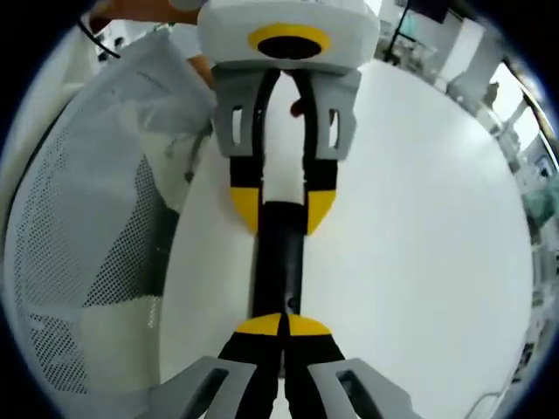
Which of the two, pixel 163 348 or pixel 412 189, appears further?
pixel 412 189

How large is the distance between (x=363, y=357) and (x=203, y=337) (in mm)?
149

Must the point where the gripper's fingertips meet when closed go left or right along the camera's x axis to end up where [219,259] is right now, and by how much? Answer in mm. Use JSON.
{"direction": "left", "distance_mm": 66}

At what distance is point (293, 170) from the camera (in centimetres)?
19.0

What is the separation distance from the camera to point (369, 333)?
0.14 m

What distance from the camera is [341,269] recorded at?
0.16 m

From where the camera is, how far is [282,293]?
0.14m

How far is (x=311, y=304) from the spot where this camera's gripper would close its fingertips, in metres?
0.03

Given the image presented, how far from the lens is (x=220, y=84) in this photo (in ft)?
0.29

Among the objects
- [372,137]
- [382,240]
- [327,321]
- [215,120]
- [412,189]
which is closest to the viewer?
[215,120]

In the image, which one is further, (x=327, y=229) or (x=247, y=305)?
(x=327, y=229)

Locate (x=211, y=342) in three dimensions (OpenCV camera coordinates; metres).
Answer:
(-0.061, 0.105, 0.129)

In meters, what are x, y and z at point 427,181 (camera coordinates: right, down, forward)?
(0.211, -0.061, 0.200)

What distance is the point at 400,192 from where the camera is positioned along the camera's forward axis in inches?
7.45

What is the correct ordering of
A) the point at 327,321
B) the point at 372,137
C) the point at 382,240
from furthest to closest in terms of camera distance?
the point at 372,137 → the point at 382,240 → the point at 327,321

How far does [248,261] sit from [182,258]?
0.06 m

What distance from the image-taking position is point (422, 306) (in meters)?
0.14

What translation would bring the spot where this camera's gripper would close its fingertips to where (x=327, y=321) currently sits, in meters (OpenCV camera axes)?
(0.029, 0.030, 0.014)

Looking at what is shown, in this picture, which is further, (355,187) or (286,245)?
(355,187)

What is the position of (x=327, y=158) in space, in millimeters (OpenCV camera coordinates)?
(32, -45, 120)

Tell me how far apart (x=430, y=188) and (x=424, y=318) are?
0.564 ft

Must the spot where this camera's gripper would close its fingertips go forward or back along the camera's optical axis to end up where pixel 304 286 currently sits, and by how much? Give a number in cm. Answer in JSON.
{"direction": "forward", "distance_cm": 2.4}

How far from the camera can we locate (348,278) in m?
0.15

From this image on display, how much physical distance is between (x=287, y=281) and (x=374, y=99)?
34.8 cm

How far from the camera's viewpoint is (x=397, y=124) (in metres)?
0.24

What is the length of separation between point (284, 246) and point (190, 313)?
0.343ft

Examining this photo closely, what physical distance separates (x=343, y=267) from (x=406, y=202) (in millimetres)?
117
